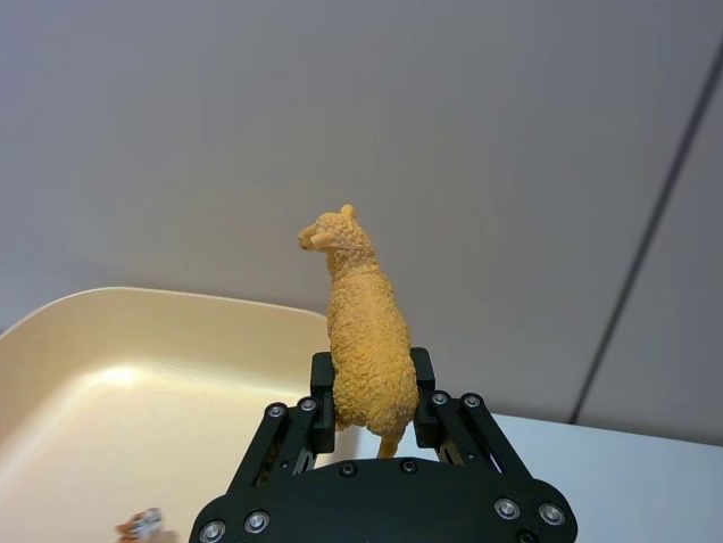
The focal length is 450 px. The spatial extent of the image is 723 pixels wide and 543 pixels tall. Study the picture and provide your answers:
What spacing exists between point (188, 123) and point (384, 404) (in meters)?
0.247

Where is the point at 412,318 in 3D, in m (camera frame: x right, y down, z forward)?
(0.040, 0.037, 0.357)

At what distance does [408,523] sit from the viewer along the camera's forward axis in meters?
0.099

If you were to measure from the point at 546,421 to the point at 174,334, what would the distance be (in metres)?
0.325

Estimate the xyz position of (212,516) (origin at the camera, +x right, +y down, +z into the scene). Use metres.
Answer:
(-0.035, 0.057, 0.103)

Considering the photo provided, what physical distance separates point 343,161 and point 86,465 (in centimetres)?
28.5

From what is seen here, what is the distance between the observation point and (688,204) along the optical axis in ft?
0.918

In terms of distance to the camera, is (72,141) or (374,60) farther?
(72,141)

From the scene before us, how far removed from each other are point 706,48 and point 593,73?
5.6 cm

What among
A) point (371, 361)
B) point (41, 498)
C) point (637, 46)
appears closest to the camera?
point (371, 361)

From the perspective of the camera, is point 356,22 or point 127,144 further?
point 127,144

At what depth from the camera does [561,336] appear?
344mm

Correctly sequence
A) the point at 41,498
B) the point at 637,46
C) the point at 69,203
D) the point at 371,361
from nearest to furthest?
the point at 371,361, the point at 637,46, the point at 41,498, the point at 69,203

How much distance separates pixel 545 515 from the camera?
0.330 ft

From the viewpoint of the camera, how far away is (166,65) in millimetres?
286

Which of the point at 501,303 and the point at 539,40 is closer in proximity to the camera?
the point at 539,40

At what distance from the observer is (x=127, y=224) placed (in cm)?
35.4

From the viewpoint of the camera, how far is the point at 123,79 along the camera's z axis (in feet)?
0.969

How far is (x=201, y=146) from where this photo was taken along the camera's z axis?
31.1 cm

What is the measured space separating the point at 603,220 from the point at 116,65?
33.7 cm

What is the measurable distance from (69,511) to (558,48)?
419 mm

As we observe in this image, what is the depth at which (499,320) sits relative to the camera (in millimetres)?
345

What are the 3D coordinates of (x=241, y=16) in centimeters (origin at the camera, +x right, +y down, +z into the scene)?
(-7.2, -15.2, 26.5)
